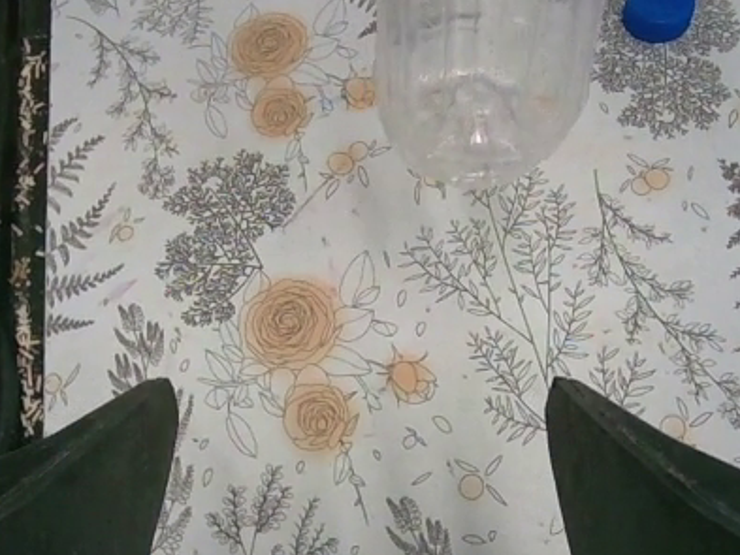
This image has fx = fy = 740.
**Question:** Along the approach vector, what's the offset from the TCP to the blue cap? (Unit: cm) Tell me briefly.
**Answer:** Still 22.7 cm.

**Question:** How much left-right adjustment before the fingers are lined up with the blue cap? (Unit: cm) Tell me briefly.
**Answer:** Looks like 12.9 cm to the right.

